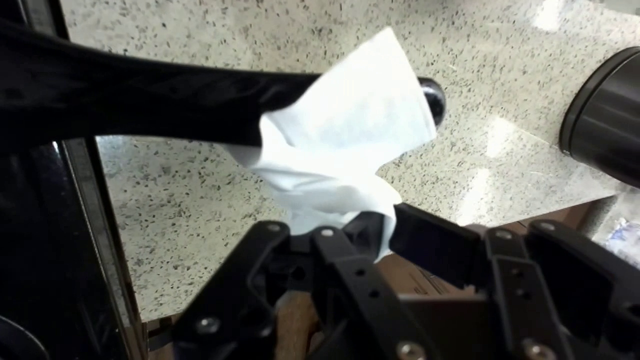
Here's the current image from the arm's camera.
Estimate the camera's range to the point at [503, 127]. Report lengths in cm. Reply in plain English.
Around 42.6 centimeters.

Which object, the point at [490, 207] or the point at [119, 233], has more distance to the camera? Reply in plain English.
The point at [490, 207] is the more distant one.

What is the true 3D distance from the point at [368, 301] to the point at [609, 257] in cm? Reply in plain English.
That's roughly 8.1 centimeters.

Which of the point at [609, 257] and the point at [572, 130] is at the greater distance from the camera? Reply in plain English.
The farther one is the point at [572, 130].

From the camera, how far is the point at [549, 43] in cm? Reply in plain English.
Close to 38.5 centimeters.

